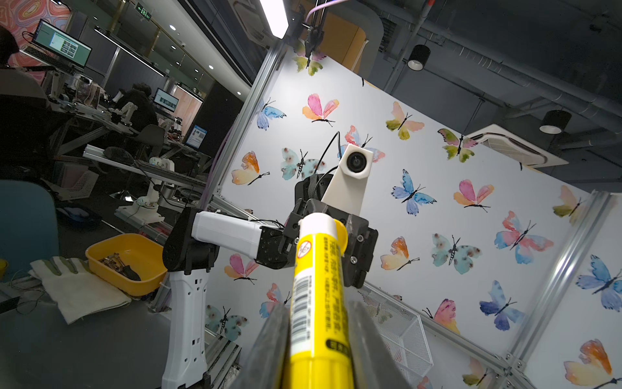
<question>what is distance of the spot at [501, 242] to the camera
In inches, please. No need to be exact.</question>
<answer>26 in, roughly.</answer>
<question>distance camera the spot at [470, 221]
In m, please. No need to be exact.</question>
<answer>About 0.69 m.</answer>
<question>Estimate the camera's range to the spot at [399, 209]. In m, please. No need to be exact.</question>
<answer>Roughly 0.71 m from the viewpoint.</answer>
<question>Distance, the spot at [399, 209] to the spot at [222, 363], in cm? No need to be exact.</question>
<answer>Around 70 cm, point to point.</answer>
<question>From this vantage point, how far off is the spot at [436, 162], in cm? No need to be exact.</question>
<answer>Close to 70 cm.</answer>
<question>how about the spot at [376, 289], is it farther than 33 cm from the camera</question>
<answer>yes</answer>
